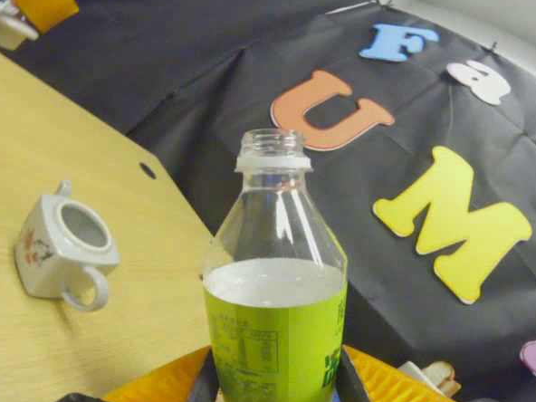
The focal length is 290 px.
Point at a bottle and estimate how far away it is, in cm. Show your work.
Position in the image: (275, 258)
Edge pixels: (205, 293), (345, 293)
Apparent size = 345 - 205 = 140 px
True size ≈ 5.6 cm
Depth = focal length * true size / apparent size = 290 * 5.6 / 140 = 11.6 cm
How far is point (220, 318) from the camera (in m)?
0.108
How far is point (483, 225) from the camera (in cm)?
60.9
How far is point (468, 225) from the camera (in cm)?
61.9
